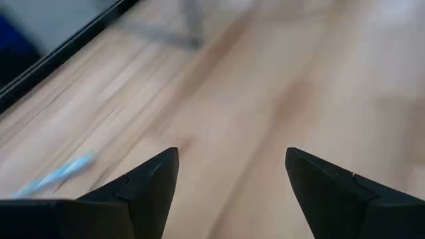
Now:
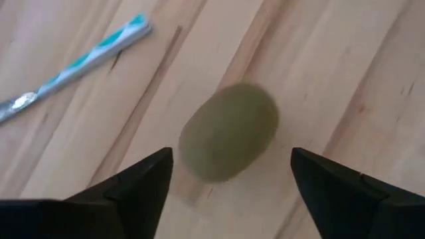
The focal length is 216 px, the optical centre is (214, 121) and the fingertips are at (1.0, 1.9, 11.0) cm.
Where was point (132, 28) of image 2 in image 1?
[79, 163]
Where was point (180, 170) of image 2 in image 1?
out of view
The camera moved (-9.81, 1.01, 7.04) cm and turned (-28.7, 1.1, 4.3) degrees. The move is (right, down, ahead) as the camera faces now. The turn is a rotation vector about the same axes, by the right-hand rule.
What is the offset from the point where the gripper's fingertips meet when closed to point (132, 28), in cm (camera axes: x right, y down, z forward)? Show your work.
In image 1: (79, 163)
Lens distortion: small
Corrected for the turn = (79, 163) rotated by (28.7, -1.1, -4.3) degrees = (70, 63)
Shift in x = 70 - 132 = -62 px
Pixels from centre = 70 - 214 = -144 px
Depth = (focal length * move right - pixels from centre * move ahead) / shift = (216 * (-9.81) - (-144) * 7.04) / (-62) = (-2118.96 - (-1013.76)) / (-62) = -1105.2 / (-62) = 17.8 cm
Right of the camera = (x - centre x) * depth / focal length = (132 - 214) * 17.8 / 216 = -6.8 cm
Down from the camera = (y - centre y) * depth / focal length = (28 - 121) * 17.8 / 216 = -7.7 cm
From the fingertips = (right, down, depth) - fingertips = (-6.8, -7.7, 17.8) - (1.0, 1.9, 11.0) = (-7.8, -9.6, 6.8) cm
If I closed now, would that point be between the fingertips? no
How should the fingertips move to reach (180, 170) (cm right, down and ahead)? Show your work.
In image 1: out of view, so can't triangulate
Depth by eye ~ 17.1 cm
Right of the camera = (x - centre x) * depth / focal length = (180 - 214) * 17.1 / 216 = -2.7 cm
Down from the camera = (y - centre y) * depth / focal length = (170 - 121) * 17.1 / 216 = 3.9 cm
From the fingertips = (right, down, depth) - fingertips = (-2.7, 3.9, 17.1) - (1.0, 1.9, 11.0) = (-3.7, 2.0, 6.1) cm
If I closed now, would that point be between the fingertips? no
